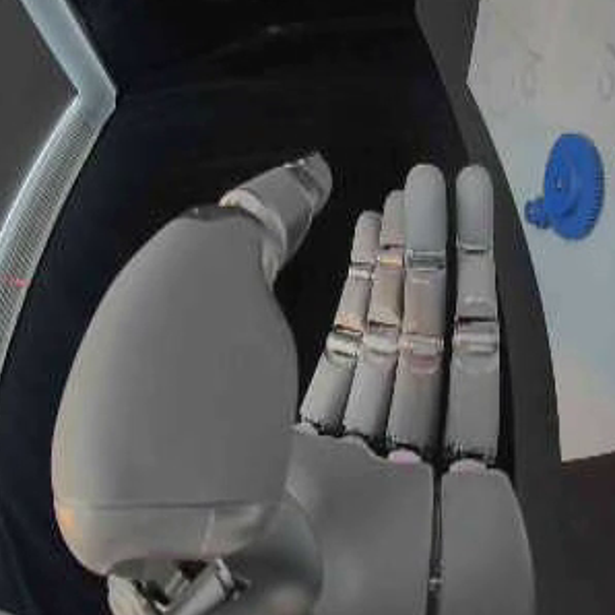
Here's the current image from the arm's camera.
Using depth, how far is the surface at 504,281 from the surface at 516,455?

~0.162 m

Using depth, how far is the surface at 75,62 from the surface at 521,300?

~2.140 m

Using depth, how far is the surface at 512,116 from the surface at 514,254?

~0.122 m

What's the distance from my viewpoint to the surface at 504,281?

~0.298 m

farther from camera: the surface at 75,62 or the surface at 512,116?

The surface at 75,62

the depth at the surface at 521,300?

~0.256 m

